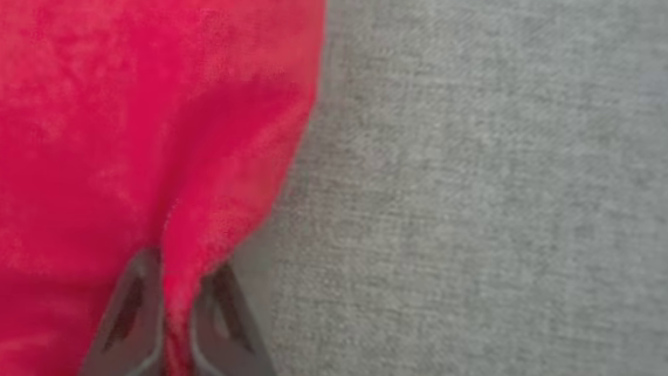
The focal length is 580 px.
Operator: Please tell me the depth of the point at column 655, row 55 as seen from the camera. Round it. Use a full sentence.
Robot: The z-distance from the camera to the point at column 655, row 55 is 10 centimetres.
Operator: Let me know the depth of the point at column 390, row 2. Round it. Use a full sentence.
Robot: Along the camera's viewing axis, the point at column 390, row 2 is 10 centimetres out.
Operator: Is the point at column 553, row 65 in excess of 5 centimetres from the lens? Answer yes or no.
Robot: yes
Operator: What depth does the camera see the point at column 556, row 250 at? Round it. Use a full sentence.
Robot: From the viewpoint of this photo, the point at column 556, row 250 is 9 centimetres away.
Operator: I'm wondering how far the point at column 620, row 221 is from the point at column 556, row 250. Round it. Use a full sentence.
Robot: The actual distance between the point at column 556, row 250 and the point at column 620, row 221 is close to 1 centimetre.
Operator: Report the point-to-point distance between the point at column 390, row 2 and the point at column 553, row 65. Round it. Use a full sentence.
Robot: The actual distance between the point at column 390, row 2 and the point at column 553, row 65 is close to 3 centimetres.
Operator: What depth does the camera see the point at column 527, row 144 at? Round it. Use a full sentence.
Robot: The z-distance from the camera to the point at column 527, row 144 is 9 centimetres.
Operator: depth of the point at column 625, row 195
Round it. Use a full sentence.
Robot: Looking through the camera, the point at column 625, row 195 is about 9 centimetres away.
